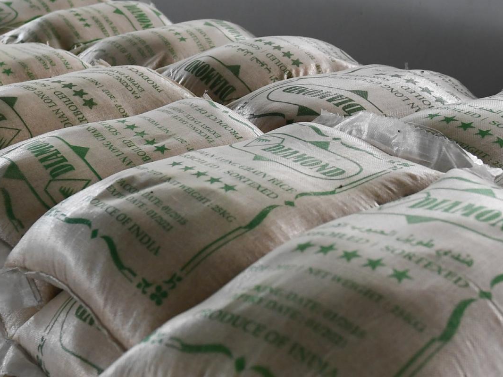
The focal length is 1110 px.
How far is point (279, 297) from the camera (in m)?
1.605
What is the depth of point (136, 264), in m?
1.781
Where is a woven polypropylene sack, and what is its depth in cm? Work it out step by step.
Location: (203, 221)
Edge pixels: (7, 264), (435, 170)
Span in pixels = √((435 - 7)² + (264 - 170)²) = 438 px
True span ≈ 73.3 cm
Depth = focal length · true span / span in pixels = 1110 · 73.3 / 438 = 185.8 cm
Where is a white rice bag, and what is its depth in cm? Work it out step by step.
Location: (256, 65)
Edge pixels: (164, 75), (346, 53)
Span in pixels = √((346 - 164)² + (75 - 53)²) = 183 px
True span ≈ 46.4 cm
Depth = focal length · true span / span in pixels = 1110 · 46.4 / 183 = 281.4 cm
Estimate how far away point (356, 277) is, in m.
1.610
